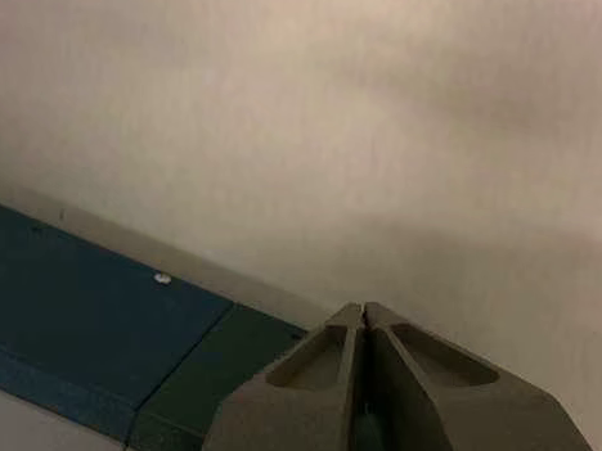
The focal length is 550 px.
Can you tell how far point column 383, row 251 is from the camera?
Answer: 186 millimeters
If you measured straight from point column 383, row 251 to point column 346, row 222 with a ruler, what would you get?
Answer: 16 millimeters
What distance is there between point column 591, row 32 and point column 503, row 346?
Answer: 104 millimeters
